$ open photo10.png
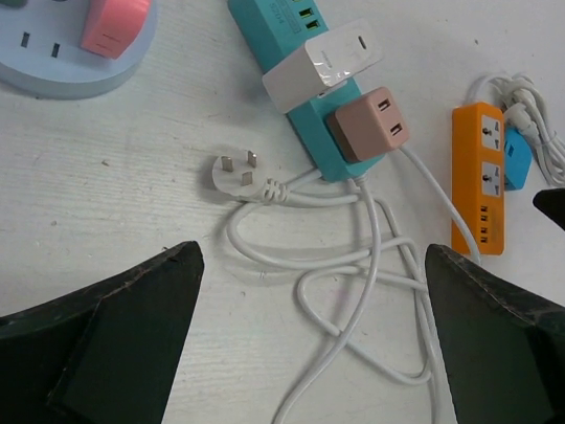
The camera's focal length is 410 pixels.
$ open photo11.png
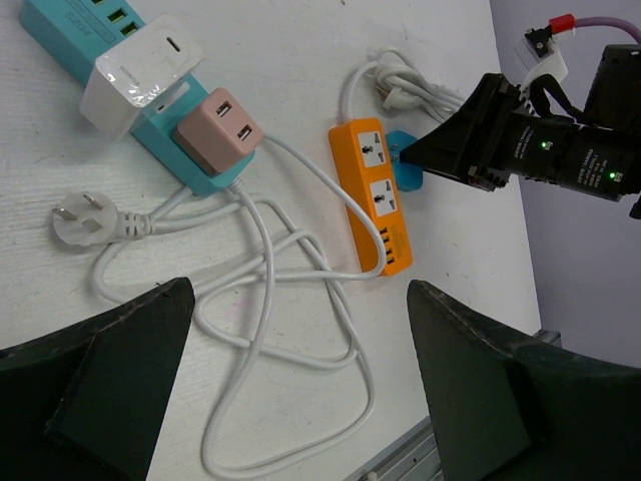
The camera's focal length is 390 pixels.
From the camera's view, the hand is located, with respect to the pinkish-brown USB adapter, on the right.
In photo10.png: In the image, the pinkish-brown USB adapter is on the right.
